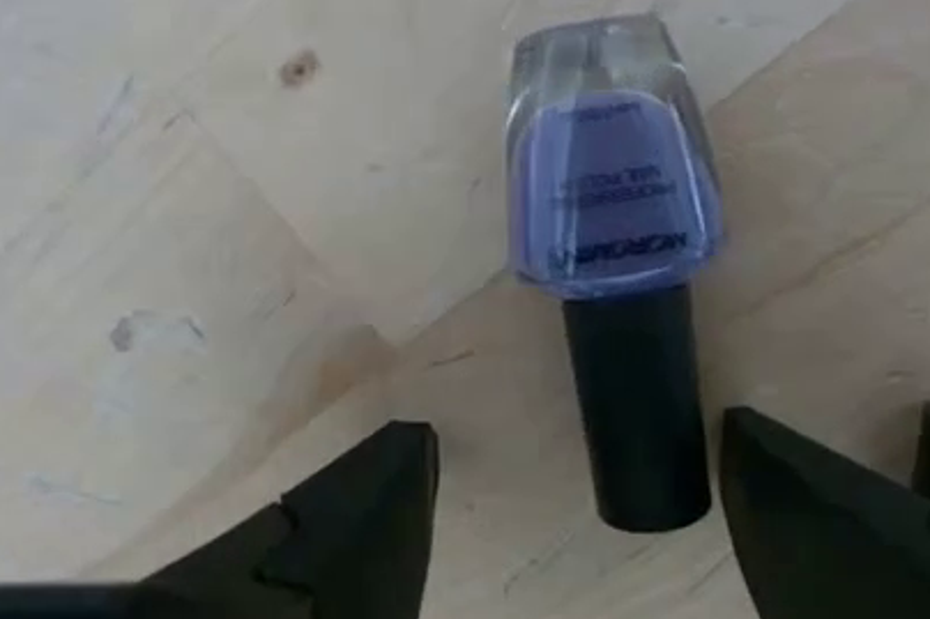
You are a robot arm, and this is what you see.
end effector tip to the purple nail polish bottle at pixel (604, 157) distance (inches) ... 1.8
